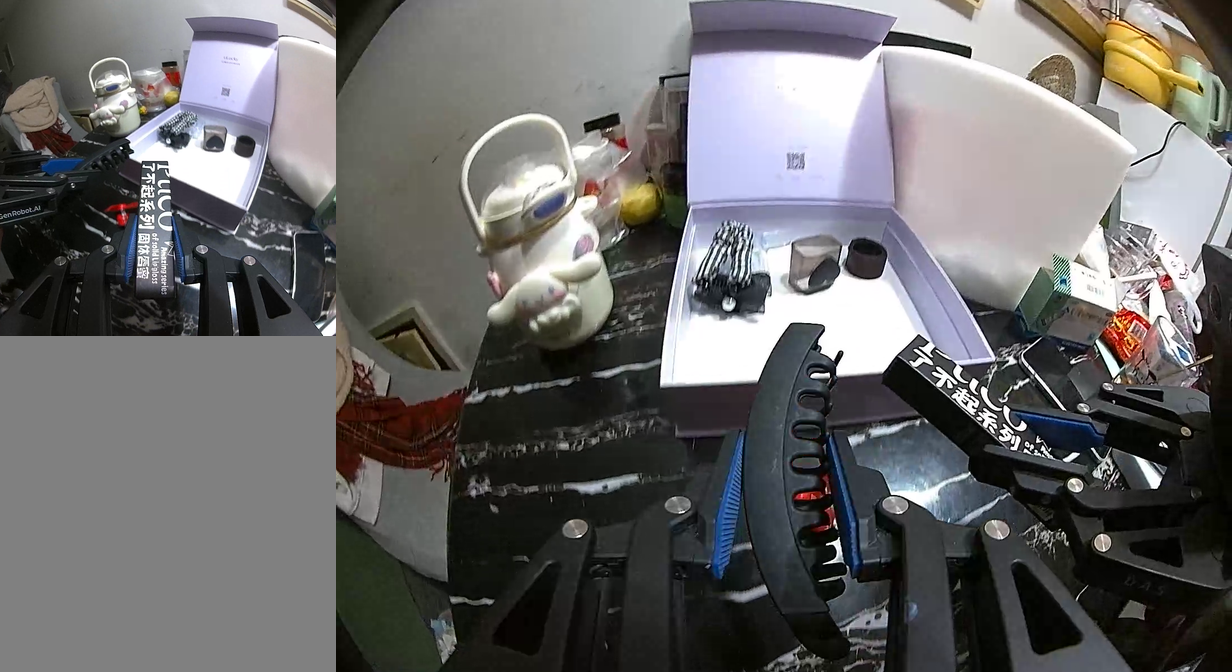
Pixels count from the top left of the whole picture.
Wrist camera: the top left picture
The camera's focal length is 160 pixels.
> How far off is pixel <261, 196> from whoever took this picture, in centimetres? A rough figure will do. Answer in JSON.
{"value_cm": 22}
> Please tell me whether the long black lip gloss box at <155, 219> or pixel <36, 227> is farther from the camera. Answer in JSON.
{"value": "pixel <36, 227>"}
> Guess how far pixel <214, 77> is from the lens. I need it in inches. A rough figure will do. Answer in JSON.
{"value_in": 12}
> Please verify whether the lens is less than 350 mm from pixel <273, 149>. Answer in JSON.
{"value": true}
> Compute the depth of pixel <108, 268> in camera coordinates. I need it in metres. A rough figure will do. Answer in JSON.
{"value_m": 0.06}
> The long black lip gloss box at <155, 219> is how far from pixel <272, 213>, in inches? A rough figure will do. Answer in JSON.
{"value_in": 8}
